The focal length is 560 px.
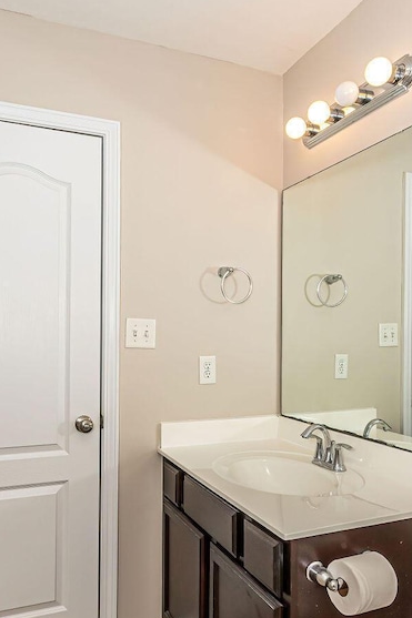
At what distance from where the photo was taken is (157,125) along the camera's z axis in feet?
7.36

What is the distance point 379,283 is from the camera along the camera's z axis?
1.89 metres

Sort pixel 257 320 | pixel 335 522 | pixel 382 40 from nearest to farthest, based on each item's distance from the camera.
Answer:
pixel 335 522 < pixel 382 40 < pixel 257 320

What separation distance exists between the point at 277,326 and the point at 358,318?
0.49 metres

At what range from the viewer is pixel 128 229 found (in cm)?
217

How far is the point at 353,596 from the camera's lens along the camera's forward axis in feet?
4.06

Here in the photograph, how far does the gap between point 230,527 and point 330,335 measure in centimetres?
87

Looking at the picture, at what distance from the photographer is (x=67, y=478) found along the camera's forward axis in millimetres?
2065

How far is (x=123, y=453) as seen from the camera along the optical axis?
2130mm

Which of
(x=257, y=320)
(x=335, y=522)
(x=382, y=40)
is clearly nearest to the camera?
(x=335, y=522)

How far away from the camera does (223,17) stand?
6.80 feet

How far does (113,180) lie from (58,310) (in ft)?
1.76

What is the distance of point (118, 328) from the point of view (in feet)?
7.00

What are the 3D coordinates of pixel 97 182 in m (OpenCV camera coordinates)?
(-0.41, -0.48, 2.15)

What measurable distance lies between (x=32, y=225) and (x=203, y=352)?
2.66 feet

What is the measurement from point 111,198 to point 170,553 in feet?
4.47

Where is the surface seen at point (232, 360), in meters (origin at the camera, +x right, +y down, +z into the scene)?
(0.11, 0.21, 2.32)

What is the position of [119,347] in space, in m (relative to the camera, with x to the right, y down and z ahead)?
(-0.33, 0.15, 2.14)

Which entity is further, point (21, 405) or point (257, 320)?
point (257, 320)

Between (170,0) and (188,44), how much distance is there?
0.29 metres

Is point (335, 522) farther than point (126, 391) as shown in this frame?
No

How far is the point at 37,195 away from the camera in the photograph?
2.06 metres
